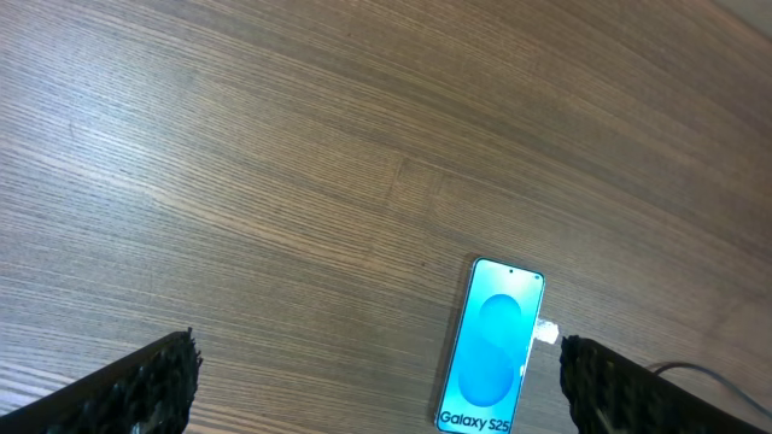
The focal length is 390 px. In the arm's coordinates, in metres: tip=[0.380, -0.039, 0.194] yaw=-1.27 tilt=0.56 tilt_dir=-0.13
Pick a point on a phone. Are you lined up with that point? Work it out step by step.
Phone: at (504, 289)
Going straight down, the gripper lands at: (314, 274)
Gap right in the picture ≈ 0.159 m
Gap up in the picture ≈ -0.015 m
Picture right, in the arm's axes = (cos(yaw), sin(yaw)) = (cos(-1.27), sin(-1.27)) = (0.296, -0.955)
Picture up, in the arm's axes = (-sin(yaw), cos(yaw)) = (0.955, 0.296)
Move = gap right × picture right + gap up × picture up = 0.159 × (0.296, -0.955) + (-0.015) × (0.955, 0.296) = (0.033, -0.156) m
Goal = tip + move = (0.380, -0.039) + (0.033, -0.156) = (0.413, -0.195) m
Distance to move = √(0.033² + (-0.156)²) = 0.159 m
Lined up (within 0.02 m)? 0.159 ≥ 0.02, so no
